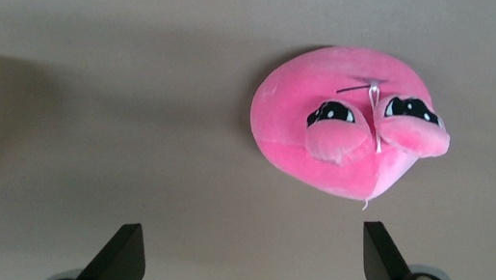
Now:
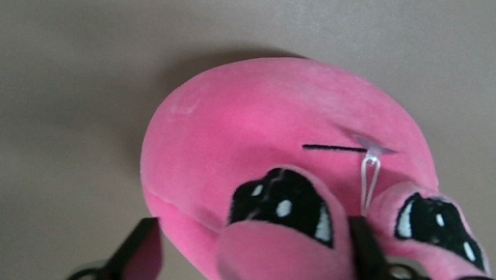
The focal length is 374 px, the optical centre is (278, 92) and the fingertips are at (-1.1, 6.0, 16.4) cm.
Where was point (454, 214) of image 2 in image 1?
[418, 103]
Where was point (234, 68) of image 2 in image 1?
[290, 63]
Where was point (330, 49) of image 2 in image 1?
[347, 36]
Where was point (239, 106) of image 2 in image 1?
[298, 82]
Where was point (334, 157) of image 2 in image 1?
[354, 93]
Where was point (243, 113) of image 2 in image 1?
[301, 84]
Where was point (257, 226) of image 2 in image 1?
[320, 122]
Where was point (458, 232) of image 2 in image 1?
[420, 109]
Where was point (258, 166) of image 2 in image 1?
[316, 106]
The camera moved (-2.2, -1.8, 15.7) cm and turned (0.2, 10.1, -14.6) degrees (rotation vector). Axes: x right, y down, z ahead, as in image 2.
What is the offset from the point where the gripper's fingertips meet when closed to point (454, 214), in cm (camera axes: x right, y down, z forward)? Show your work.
In image 1: (418, 103)
Lens distortion: small
With the camera's turn undone = (418, 103) rotated by (-0.2, -10.1, 14.6) degrees = (340, 129)
Shift in x = 340 - 454 = -114 px
Pixels from centre = 340 - 278 = 62 px
Depth = (focal length * move right - pixels from centre * move ahead) / shift = (374 * (-2.2) - 62 * 15.7) / (-114) = (-822.8 - 973.4) / (-114) = -1796.2 / (-114) = 15.8 cm
Right of the camera = (x - centre x) * depth / focal length = (454 - 278) * 15.8 / 374 = 7.4 cm
Down from the camera = (y - centre y) * depth / focal length = (214 - 92) * 15.8 / 374 = 5.2 cm
Offset = (right, down, depth) - fingertips = (7.4, 5.2, 15.8) - (-1.1, 6.0, 16.4) = (8.5, -0.8, -0.6) cm
Would the fingertips close on that exact spot? no
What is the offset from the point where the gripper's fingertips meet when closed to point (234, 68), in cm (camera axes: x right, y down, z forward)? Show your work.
In image 1: (290, 63)
Lens distortion: small
With the camera's turn undone = (290, 63) rotated by (-0.2, -10.1, 14.6) degrees = (231, 60)
Shift in y = 60 - 68 = -8 px, too small to triangulate
Estimated depth ≈ 21.8 cm
Right of the camera = (x - centre x) * depth / focal length = (234 - 278) * 21.8 / 374 = -2.6 cm
Down from the camera = (y - centre y) * depth / focal length = (68 - 92) * 21.8 / 374 = -1.4 cm
Offset = (right, down, depth) - fingertips = (-2.6, -1.4, 21.8) - (-1.1, 6.0, 16.4) = (-1.5, -7.4, 5.4) cm
Would the fingertips close on that exact spot? no
